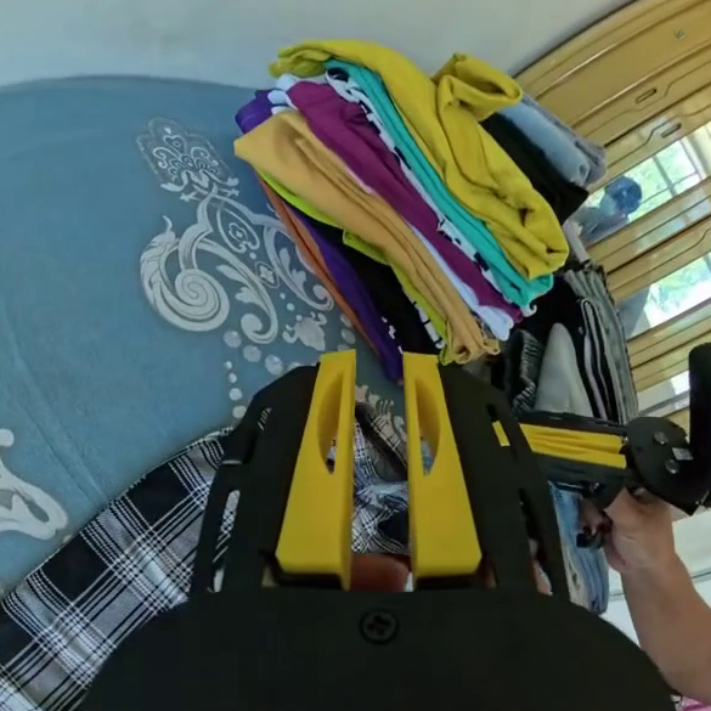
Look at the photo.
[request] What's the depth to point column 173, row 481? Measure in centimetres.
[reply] 19.3
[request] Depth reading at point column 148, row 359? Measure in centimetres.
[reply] 21.7
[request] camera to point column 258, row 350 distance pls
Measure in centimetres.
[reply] 28.2
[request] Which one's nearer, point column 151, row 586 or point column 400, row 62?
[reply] point column 151, row 586
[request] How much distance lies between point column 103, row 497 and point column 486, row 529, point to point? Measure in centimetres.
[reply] 21.0
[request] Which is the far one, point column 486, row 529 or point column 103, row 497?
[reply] point column 103, row 497
